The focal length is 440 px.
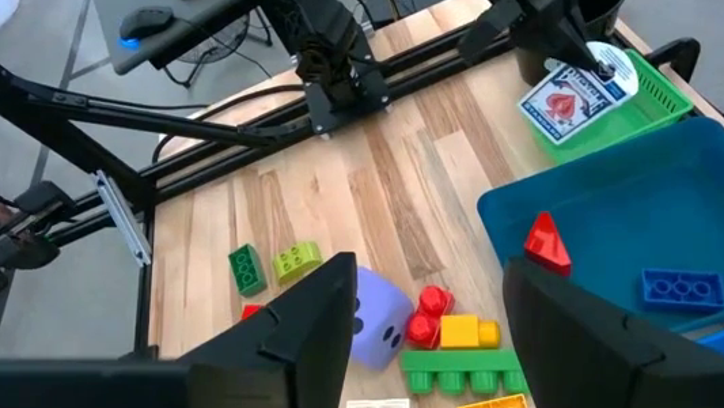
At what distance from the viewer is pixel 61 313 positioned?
190.3 cm

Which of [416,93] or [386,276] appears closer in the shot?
[386,276]

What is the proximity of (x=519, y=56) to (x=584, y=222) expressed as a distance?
246 millimetres

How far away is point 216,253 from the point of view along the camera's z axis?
64.0 centimetres

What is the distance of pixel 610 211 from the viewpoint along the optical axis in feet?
1.550

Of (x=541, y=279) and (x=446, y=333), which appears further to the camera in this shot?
(x=446, y=333)

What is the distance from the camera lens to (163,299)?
0.629 m

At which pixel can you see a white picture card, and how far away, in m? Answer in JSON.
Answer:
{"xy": [572, 94], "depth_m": 0.455}

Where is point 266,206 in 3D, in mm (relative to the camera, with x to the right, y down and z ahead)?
(-138, 3, 655)

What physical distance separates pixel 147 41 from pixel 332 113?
1.559ft

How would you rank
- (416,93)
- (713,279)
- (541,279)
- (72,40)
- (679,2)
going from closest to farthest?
(541,279) → (713,279) → (416,93) → (679,2) → (72,40)

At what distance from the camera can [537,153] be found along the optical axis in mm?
543

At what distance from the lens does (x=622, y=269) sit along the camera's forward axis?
439mm

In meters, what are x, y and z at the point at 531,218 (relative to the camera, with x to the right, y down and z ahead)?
(0.198, 0.016, 0.501)

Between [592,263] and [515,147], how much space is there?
178 mm

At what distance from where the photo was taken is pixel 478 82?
25.04 inches

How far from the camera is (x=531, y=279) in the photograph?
0.087 metres

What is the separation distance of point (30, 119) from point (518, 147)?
611 mm
